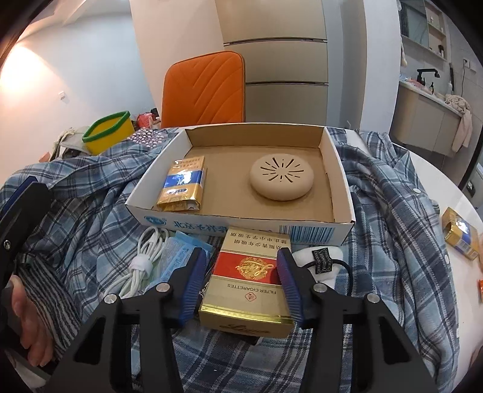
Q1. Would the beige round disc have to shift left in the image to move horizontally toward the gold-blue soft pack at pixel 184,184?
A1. yes

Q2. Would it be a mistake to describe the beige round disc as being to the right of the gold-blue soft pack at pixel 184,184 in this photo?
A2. no

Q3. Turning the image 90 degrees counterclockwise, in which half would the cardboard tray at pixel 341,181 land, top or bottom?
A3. top

